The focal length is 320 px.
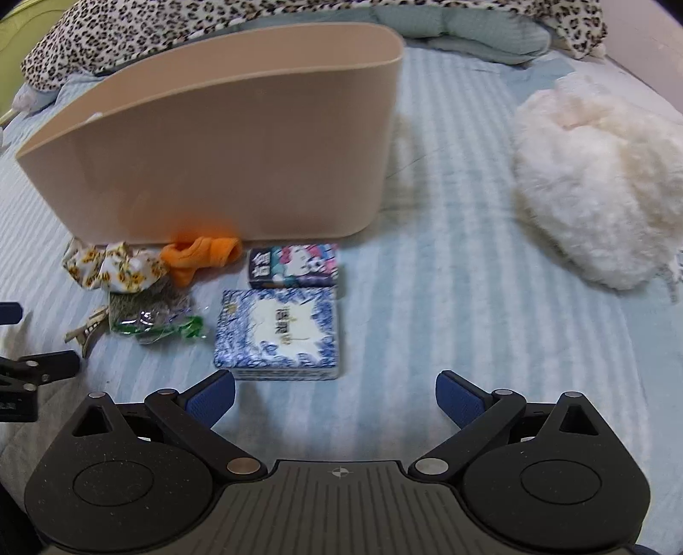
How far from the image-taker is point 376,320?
184 millimetres

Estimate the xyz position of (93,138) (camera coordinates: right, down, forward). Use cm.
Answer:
(-13.3, -8.7, 11.6)

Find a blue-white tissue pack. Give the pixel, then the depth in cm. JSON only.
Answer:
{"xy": [280, 333], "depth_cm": 15.8}

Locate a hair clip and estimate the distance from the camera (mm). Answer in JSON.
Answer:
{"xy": [87, 328], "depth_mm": 167}

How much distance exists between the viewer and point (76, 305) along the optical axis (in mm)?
187

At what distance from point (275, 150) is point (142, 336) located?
0.425ft

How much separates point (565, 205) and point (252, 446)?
9.24 inches

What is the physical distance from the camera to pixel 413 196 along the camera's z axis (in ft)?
0.77

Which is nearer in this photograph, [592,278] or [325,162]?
[325,162]

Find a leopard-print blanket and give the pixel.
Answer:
(213, 25)

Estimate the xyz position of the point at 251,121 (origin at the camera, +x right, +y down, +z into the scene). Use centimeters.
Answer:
(-4.0, -8.0, 12.4)

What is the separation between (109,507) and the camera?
0.04 m

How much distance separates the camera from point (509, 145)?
0.29m

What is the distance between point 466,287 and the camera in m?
0.19

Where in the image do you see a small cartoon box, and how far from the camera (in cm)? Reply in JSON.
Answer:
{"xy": [295, 265], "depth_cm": 17.7}

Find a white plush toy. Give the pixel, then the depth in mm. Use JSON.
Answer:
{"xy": [598, 179], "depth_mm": 148}

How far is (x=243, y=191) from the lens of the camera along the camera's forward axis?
0.16 meters

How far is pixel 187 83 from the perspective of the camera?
10.15 inches

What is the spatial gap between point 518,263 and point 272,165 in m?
0.17

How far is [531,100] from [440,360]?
0.997 ft

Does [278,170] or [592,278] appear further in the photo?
[592,278]

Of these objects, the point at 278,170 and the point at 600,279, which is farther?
the point at 600,279

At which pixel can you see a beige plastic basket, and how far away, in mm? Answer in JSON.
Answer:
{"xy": [222, 149], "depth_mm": 136}
